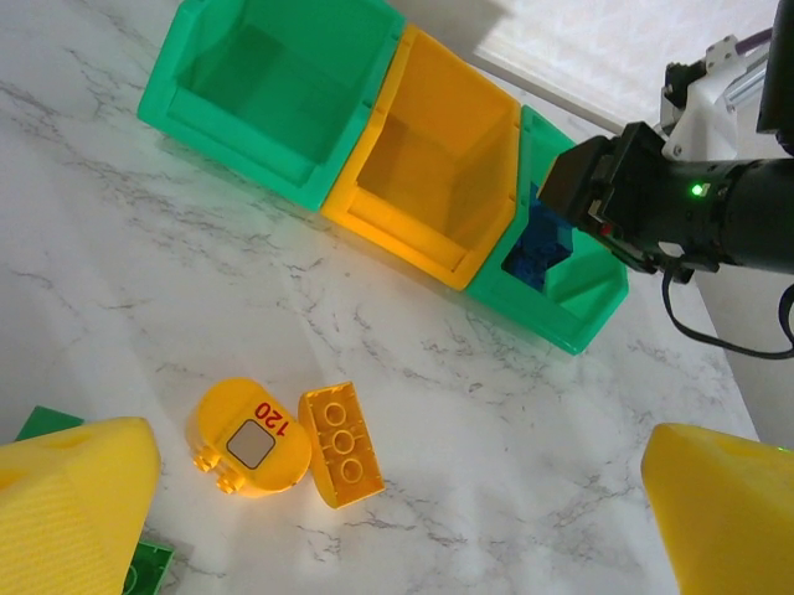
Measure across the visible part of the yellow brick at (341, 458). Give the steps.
Actual size ≈ 6.3 cm
Edges: (320, 389), (354, 500)
Size in pixels = √((354 − 320)² + (500 − 389)²) = 116 px
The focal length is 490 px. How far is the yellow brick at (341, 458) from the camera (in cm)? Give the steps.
Depth = focal length × actual size / size in pixels = 490 × 6.3 / 116 = 26.6 cm
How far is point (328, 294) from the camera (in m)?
0.333
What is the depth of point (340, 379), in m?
0.310
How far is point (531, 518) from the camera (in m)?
0.342
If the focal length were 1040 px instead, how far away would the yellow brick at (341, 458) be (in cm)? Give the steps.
Depth = focal length × actual size / size in pixels = 1040 × 6.3 / 116 = 56.5 cm
